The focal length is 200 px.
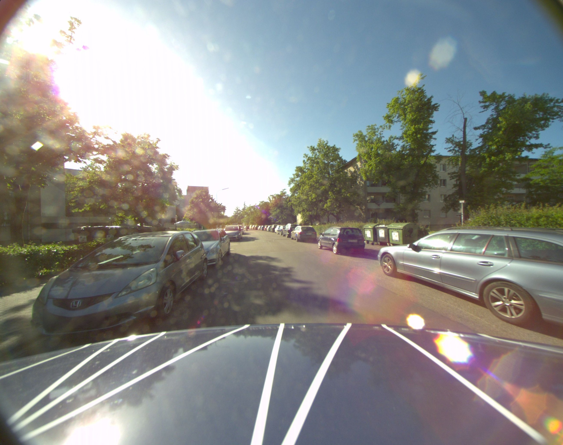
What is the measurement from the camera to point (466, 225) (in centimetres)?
822

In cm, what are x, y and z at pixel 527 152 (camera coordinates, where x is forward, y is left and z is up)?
(1668, -2069, 607)

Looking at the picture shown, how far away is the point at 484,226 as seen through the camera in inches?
292

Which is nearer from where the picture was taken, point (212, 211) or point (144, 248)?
point (144, 248)

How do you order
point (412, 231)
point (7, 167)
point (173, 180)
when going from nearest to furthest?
point (7, 167) → point (412, 231) → point (173, 180)

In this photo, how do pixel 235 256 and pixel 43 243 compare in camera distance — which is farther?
pixel 43 243

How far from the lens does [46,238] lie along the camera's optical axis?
56.4 ft

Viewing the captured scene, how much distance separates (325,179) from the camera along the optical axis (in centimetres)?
3228

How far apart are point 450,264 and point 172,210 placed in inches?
3355

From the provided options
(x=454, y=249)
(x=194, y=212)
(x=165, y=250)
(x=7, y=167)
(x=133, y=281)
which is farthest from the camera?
(x=194, y=212)

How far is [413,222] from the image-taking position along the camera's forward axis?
24835 millimetres

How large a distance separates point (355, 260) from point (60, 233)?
24.8m

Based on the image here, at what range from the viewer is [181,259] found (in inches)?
183

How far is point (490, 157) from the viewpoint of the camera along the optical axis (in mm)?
18970

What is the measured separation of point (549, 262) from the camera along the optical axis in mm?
2682

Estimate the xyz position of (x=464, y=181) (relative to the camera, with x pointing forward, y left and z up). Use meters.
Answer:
(21.14, -19.45, 4.65)

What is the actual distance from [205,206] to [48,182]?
72.3 ft

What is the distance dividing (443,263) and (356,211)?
33953 mm

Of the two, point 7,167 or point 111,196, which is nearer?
point 7,167

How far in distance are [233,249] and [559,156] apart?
117ft

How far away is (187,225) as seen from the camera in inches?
1371

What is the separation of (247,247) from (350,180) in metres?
25.6

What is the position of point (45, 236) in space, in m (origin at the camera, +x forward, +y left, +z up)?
(17.18, 20.55, -0.98)
